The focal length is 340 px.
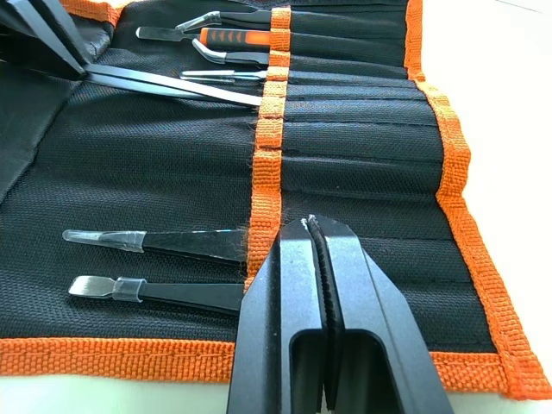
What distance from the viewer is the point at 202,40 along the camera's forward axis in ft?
0.536

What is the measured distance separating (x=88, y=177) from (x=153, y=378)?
0.073 m

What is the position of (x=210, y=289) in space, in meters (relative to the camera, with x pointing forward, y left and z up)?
(0.095, 0.019, -0.024)

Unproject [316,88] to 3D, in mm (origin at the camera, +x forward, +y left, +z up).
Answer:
(147, -18, 51)

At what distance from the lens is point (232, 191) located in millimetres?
116

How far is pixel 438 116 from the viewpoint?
0.418ft

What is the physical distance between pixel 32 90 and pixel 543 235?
20.0 cm

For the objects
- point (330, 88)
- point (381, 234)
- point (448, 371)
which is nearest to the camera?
point (448, 371)

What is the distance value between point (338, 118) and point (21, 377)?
12.5cm

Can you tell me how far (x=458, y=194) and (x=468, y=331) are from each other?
4.7cm

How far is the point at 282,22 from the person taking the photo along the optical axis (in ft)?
0.545

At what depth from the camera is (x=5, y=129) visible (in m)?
0.127

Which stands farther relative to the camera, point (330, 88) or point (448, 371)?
point (330, 88)

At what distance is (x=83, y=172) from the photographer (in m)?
0.118

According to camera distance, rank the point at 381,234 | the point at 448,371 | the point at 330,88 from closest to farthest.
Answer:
1. the point at 448,371
2. the point at 381,234
3. the point at 330,88

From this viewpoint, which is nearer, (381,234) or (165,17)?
(381,234)

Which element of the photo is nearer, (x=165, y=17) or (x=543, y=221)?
(x=543, y=221)

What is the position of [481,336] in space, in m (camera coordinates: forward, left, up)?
(0.090, -0.056, -0.036)

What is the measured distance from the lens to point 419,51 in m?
0.163

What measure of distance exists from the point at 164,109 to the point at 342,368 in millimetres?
117

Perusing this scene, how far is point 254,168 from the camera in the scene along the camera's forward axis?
0.383 feet

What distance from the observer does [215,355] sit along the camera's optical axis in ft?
0.286

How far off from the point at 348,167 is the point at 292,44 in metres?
0.081
